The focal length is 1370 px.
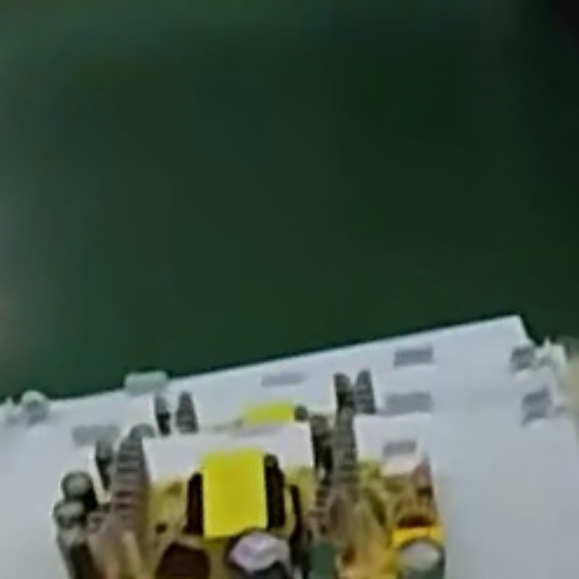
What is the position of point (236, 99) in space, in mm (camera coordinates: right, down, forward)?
(-44, -163, 1211)

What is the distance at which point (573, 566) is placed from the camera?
360mm

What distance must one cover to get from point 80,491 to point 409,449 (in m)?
0.089

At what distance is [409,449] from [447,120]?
783 mm

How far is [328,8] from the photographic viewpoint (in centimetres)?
110.7

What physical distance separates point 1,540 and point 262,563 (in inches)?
3.80

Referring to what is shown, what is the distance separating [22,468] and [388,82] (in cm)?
76.8

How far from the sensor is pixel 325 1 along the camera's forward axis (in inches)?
43.41

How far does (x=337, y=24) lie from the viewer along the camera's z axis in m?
1.110

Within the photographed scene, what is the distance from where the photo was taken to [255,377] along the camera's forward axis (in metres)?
0.478

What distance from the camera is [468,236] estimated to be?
116.3cm

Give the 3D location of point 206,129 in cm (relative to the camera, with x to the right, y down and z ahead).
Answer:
(-7.3, -14.1, 124.9)

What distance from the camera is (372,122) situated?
1150 millimetres

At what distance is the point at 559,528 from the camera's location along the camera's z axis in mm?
368

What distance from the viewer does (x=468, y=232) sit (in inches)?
45.69

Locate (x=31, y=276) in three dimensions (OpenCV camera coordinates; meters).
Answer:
(-0.274, -0.012, 1.500)

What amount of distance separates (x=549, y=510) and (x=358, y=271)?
86.3 cm

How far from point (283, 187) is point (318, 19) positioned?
0.598ft
